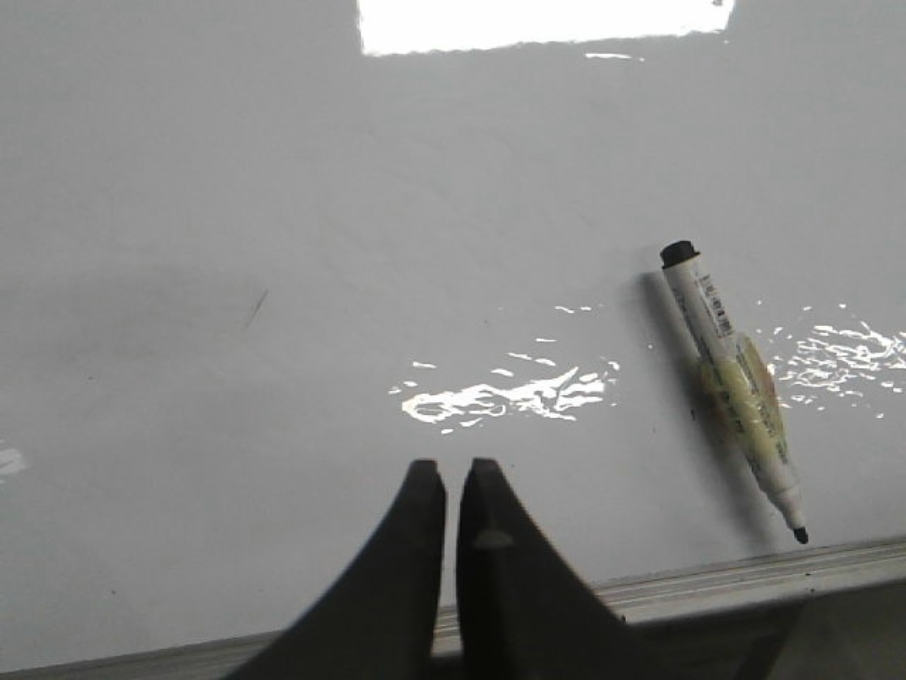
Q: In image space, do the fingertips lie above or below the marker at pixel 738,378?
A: In the picture, the fingertips are below the marker at pixel 738,378.
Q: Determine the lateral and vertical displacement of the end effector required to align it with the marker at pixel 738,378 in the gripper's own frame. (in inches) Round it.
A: Go 4 inches to the right and 2 inches down.
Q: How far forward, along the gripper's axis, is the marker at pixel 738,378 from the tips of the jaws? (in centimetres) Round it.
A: 15 centimetres ahead.
